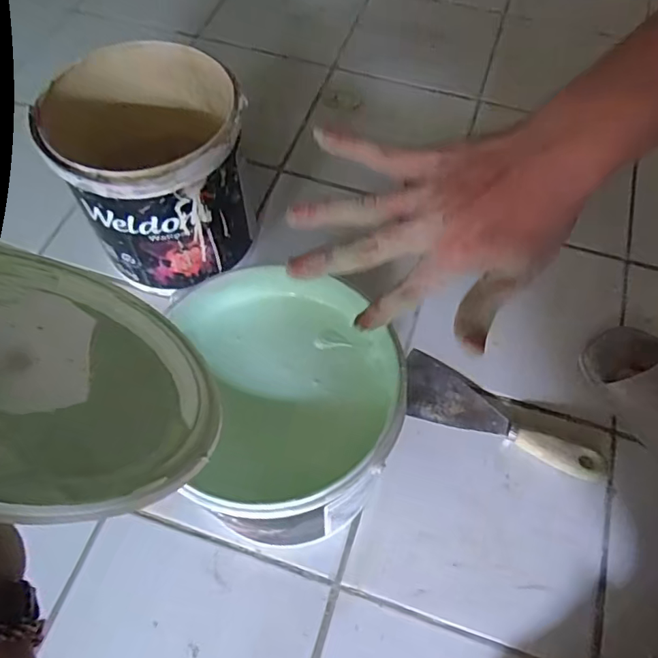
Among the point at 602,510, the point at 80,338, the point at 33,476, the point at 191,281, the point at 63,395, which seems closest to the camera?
the point at 33,476

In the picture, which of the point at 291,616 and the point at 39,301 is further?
the point at 291,616

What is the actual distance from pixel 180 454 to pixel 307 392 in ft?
0.516

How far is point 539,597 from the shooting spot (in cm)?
45.9

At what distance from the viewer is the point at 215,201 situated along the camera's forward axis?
1.664ft

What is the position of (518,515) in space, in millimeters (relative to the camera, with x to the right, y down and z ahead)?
(172, 170, 495)

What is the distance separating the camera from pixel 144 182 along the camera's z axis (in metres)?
0.442

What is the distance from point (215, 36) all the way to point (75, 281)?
2.031ft

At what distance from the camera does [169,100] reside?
566 millimetres

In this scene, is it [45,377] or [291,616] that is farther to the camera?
[291,616]

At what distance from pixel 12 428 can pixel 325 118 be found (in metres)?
0.622

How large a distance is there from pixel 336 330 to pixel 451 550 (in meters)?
0.227

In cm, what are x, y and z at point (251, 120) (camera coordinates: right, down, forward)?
(-11.3, -30.4, 79.2)

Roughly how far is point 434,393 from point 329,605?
21.6 cm

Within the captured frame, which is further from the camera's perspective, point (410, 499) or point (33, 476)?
point (410, 499)

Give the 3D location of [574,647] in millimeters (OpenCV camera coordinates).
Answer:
(202, 261, 446)

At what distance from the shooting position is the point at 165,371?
0.984 ft

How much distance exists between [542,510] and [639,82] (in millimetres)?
372

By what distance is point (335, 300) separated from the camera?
1.402 ft

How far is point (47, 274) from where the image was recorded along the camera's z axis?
31.1 cm

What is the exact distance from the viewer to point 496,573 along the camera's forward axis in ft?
1.540

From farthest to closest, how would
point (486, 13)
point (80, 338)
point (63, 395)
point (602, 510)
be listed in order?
point (486, 13), point (602, 510), point (80, 338), point (63, 395)

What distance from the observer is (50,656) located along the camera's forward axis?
1.385 feet
